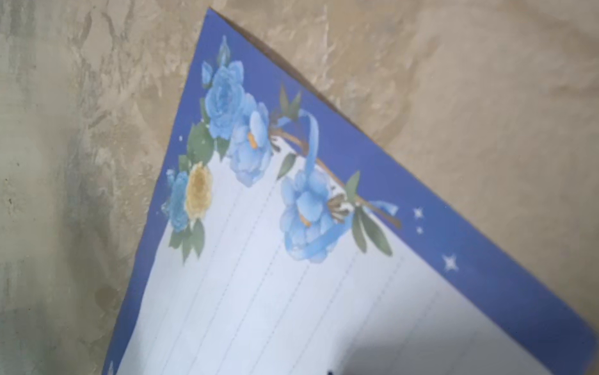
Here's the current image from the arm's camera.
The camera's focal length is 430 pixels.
From the viewpoint of this photo, the spot at pixel [231, 359] is 12.7 cm away.
In this image, the depth of the spot at pixel [506, 127] is roughly 7.2 cm.
The straight-line distance between the spot at pixel [119, 352] and the spot at pixel [224, 118] is 11.1 cm.
The spot at pixel [281, 98] has a depth from the camera of 11.2 cm.
From the spot at pixel [231, 359] to the spot at pixel [506, 127] it is 9.5 cm.
